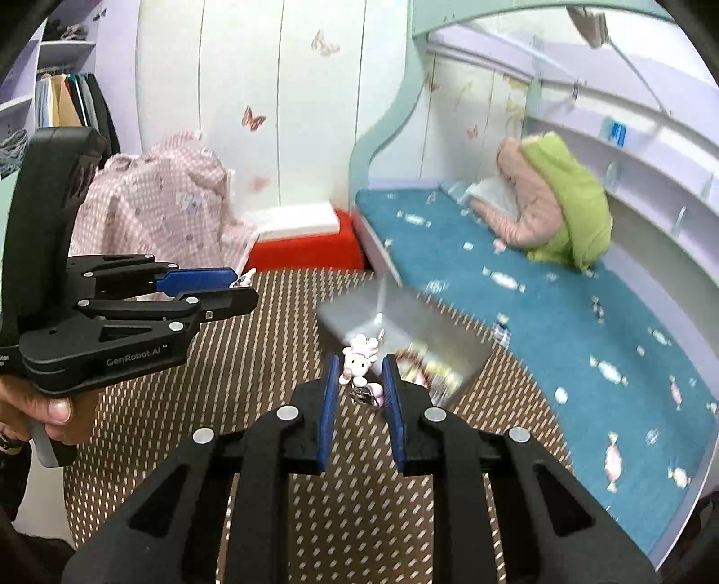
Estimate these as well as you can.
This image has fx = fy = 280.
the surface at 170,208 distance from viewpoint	0.8 m.
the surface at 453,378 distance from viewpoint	0.3 m.
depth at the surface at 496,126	1.3 m.
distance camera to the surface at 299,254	1.2 m.
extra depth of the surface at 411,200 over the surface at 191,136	0.4 m.
